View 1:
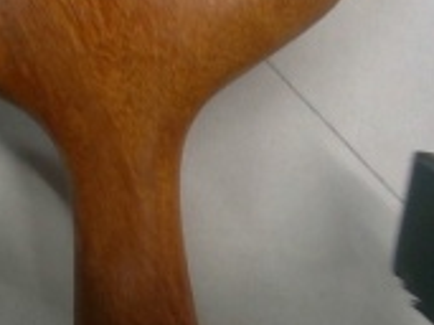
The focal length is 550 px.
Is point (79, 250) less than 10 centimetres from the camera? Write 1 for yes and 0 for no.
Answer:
1
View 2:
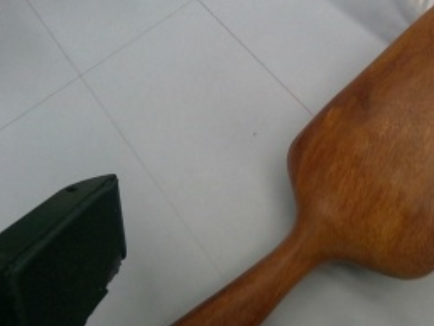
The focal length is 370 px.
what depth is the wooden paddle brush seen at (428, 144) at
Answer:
~13.6 centimetres
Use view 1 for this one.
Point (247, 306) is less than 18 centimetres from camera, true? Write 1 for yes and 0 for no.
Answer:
1
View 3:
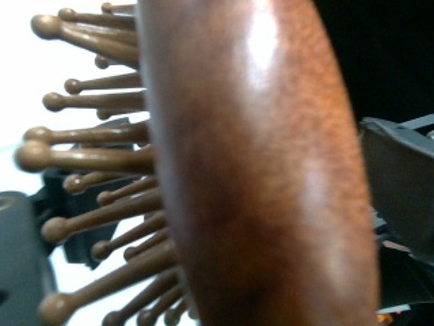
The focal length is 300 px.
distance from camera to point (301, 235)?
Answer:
~4.3 centimetres
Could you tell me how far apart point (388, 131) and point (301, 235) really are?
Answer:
~16.2 centimetres
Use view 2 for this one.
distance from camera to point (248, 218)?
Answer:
~19.0 centimetres
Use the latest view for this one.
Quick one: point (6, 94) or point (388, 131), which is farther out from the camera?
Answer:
point (6, 94)
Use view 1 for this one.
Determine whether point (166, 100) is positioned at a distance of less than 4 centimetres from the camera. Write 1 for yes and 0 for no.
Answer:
0
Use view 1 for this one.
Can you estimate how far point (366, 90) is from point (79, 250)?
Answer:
~6.8 centimetres
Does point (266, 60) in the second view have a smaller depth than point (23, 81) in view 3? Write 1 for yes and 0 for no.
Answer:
1
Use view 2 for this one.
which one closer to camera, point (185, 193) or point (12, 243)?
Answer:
point (12, 243)
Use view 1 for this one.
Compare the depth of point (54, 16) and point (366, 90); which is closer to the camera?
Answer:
point (54, 16)
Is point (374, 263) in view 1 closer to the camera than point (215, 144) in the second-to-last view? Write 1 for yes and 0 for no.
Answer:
1
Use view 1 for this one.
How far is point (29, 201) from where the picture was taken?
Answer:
~10.8 centimetres
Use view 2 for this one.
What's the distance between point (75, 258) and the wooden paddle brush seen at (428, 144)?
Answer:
~12.9 centimetres
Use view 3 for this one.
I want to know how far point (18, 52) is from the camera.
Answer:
~27.5 centimetres
